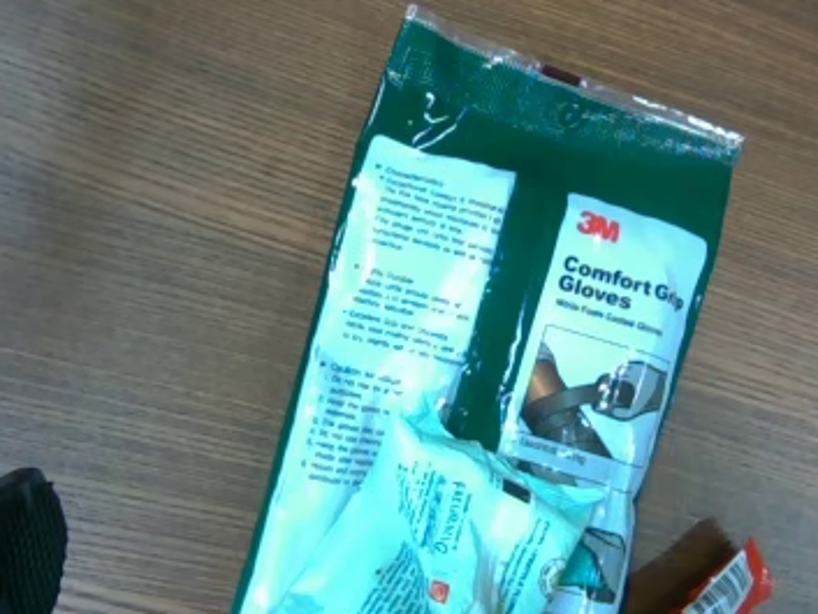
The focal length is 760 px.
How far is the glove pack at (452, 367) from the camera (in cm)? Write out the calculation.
Real size ≈ 12.3 cm
Opposite edges: (312, 330), (659, 422)
Size in the image = √((659 - 312)² + (422 - 330)²) = 359 px
Distance from the camera = focal length · real size / size in the image = 760 · 12.3 / 359 = 26.0 cm
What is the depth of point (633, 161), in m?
0.274
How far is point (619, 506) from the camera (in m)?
0.256
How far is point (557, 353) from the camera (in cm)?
25.7
